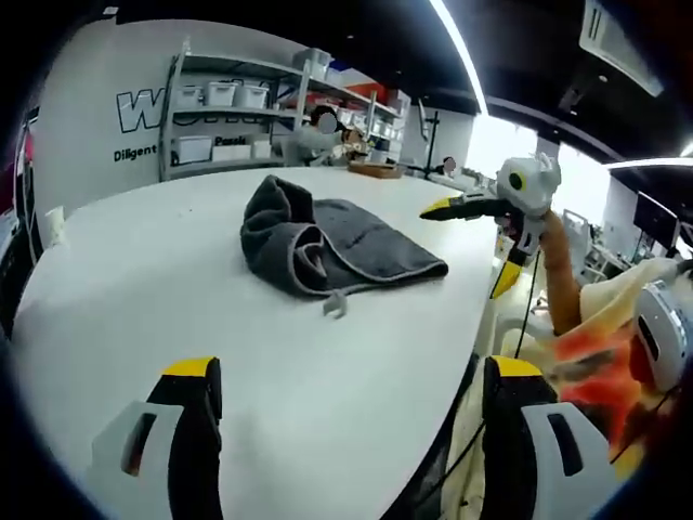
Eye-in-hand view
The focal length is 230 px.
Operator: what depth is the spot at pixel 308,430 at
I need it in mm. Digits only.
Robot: 122
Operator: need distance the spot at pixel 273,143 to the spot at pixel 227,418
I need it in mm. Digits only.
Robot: 3038
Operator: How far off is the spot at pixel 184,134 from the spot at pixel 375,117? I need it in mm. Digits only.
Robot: 3325
